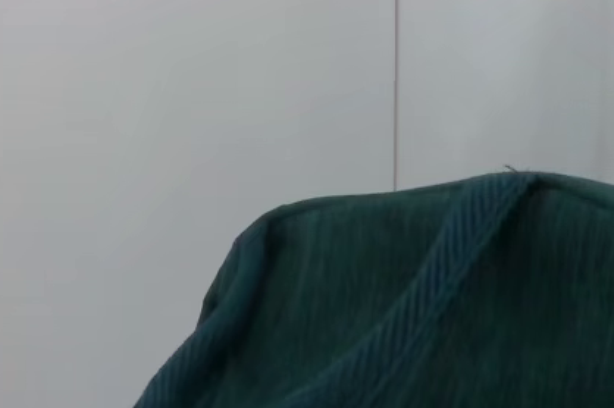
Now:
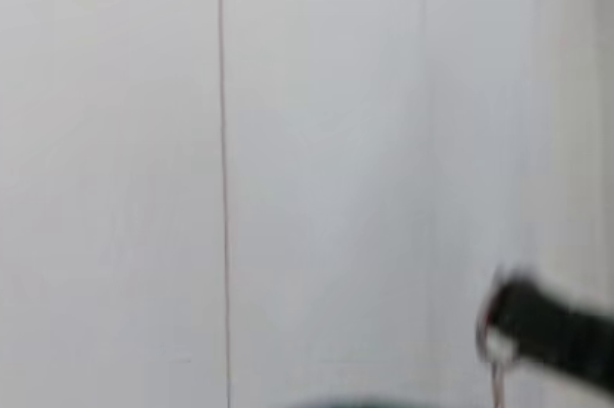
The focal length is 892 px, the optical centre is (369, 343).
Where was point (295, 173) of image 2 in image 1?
[468, 16]
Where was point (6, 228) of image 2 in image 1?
[196, 63]
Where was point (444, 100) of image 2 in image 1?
out of view
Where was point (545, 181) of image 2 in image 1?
out of view
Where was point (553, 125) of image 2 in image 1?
out of view
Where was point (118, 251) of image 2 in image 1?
[296, 91]
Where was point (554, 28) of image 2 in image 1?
out of view
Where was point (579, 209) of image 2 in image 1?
out of view
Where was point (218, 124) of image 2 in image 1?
out of view
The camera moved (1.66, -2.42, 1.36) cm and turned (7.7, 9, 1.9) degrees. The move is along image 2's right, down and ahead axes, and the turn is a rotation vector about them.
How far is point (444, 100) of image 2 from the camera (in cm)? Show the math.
In image 1: out of view, so can't triangulate
Depth ≈ 104.1 cm
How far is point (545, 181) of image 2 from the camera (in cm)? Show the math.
In image 1: out of view, so can't triangulate
Depth ≈ 132.5 cm
